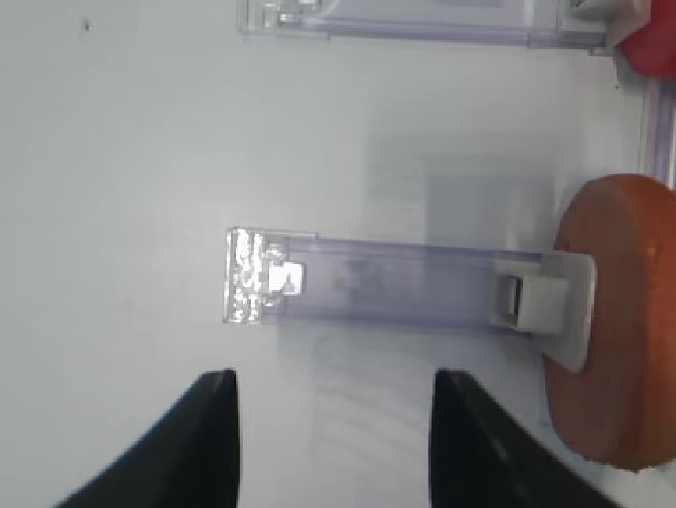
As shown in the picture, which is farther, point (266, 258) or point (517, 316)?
point (266, 258)

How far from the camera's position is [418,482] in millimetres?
287

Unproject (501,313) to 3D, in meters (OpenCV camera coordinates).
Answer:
(0.061, 0.022, 0.256)

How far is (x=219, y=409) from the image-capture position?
10.1cm

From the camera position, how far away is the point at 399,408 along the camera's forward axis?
11.18 inches

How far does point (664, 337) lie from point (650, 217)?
34mm

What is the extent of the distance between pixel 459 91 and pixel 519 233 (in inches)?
2.46

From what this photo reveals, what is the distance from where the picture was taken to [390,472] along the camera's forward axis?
0.940ft

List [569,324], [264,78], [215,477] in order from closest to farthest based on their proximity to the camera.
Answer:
1. [215,477]
2. [569,324]
3. [264,78]

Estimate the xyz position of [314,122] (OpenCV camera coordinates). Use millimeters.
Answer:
(-10, -53, 275)

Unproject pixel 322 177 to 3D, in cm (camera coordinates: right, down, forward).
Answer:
(-0.6, -3.1, 27.7)

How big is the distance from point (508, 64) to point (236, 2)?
0.112m

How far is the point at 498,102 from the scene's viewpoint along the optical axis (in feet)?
0.901

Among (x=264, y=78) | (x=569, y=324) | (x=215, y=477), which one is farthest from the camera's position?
(x=264, y=78)

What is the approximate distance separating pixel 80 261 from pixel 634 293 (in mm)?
208

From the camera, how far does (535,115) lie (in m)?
0.275

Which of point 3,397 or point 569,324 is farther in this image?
point 3,397

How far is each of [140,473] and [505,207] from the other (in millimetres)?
220

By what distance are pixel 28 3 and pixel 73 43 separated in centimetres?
2.4

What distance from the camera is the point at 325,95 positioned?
275mm

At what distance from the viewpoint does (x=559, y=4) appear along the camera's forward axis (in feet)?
0.885

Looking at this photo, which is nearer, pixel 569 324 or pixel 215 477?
pixel 215 477

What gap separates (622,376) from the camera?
0.197 meters
